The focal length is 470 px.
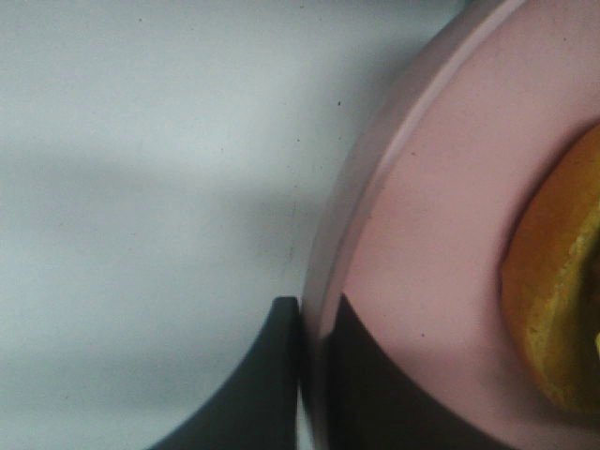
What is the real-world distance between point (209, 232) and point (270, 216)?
27 millimetres

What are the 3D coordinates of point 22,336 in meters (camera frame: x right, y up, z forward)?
(-0.094, -0.043, 0.160)

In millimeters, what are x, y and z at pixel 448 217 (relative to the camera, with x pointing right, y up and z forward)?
(39, -3, 123)

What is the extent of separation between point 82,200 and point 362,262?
102mm

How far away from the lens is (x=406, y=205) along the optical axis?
11.6 centimetres

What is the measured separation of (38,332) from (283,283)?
0.09m

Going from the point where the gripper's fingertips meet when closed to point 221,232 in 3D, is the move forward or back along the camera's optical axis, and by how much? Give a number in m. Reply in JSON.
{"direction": "forward", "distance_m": 0.067}

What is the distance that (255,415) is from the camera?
66 millimetres

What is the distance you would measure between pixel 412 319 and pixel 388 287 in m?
0.01

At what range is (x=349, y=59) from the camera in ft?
0.64

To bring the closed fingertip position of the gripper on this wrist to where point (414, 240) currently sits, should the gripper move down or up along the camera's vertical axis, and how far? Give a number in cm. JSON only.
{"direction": "up", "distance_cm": 2.3}

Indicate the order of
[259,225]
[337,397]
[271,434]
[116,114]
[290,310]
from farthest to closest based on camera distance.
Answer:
[259,225]
[116,114]
[290,310]
[337,397]
[271,434]

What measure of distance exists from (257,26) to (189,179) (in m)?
0.06

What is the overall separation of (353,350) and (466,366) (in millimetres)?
61

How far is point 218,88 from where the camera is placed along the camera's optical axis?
0.17m

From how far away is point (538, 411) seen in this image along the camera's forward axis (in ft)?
0.48

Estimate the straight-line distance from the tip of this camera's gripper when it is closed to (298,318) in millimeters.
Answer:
13

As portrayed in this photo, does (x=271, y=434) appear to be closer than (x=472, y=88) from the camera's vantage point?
Yes

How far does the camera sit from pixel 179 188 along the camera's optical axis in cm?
17.6

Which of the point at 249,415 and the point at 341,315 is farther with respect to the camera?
the point at 341,315

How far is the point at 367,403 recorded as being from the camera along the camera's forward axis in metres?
0.07

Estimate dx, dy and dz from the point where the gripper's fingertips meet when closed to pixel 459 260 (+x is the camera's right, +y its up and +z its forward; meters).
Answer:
(0.043, 0.017, 0.009)

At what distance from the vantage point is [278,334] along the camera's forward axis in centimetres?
9.4

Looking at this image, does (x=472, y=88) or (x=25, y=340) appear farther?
(x=25, y=340)

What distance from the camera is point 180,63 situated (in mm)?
166

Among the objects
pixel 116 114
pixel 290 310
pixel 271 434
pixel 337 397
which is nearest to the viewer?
pixel 271 434

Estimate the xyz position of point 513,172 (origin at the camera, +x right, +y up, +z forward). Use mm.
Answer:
(57, 9, 128)
